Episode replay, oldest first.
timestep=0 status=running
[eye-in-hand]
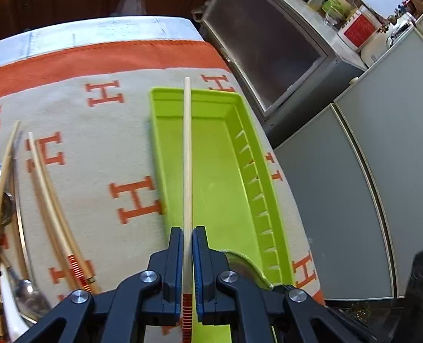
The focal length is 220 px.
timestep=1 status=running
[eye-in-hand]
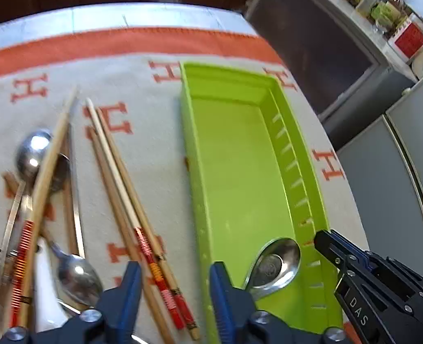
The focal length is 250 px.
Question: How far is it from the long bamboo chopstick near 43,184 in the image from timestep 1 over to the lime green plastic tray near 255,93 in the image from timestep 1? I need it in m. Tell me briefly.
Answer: Approximately 0.253 m.

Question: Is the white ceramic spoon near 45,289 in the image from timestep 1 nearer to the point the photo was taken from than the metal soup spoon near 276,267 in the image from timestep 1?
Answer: yes

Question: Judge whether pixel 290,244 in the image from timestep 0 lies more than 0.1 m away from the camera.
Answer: yes

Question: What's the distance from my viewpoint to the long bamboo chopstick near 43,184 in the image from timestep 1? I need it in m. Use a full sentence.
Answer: The camera is 0.172 m from the long bamboo chopstick near 43,184 in the image from timestep 1.

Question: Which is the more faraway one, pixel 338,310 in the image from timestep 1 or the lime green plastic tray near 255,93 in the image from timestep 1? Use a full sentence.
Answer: The lime green plastic tray near 255,93 in the image from timestep 1 is the more distant one.

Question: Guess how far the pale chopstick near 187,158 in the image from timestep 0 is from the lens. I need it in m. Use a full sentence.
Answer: The pale chopstick near 187,158 in the image from timestep 0 sits about 0.130 m away.

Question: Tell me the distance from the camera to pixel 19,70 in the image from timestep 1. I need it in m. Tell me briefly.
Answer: The depth is 0.232 m.

